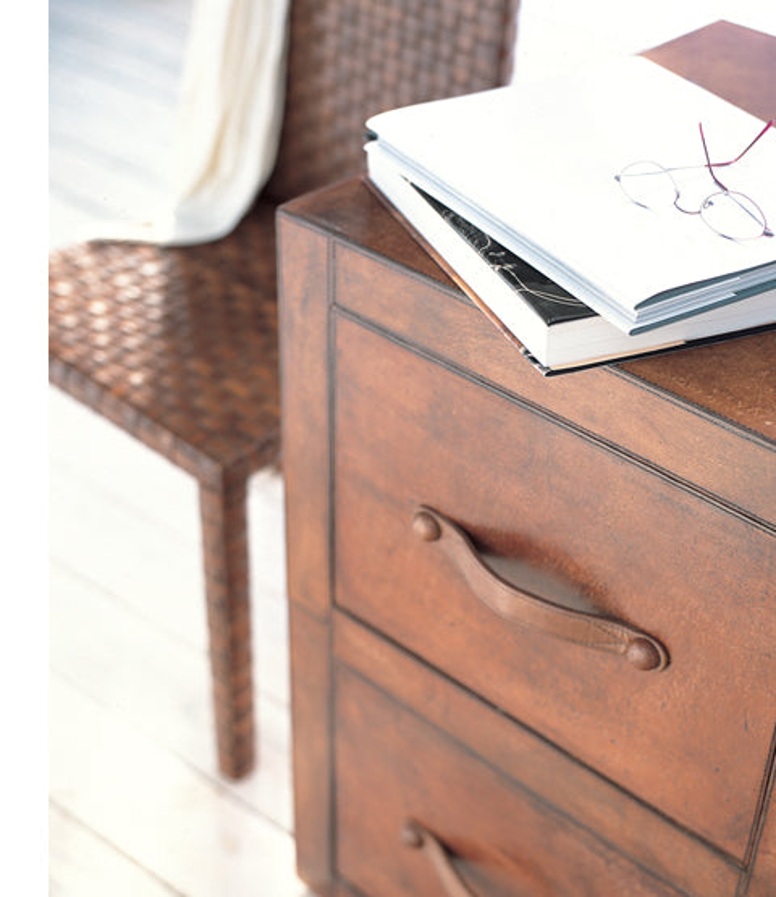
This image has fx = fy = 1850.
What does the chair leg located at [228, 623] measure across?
0.04 m

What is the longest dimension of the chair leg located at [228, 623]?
0.33 m

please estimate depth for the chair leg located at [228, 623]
2.01 m

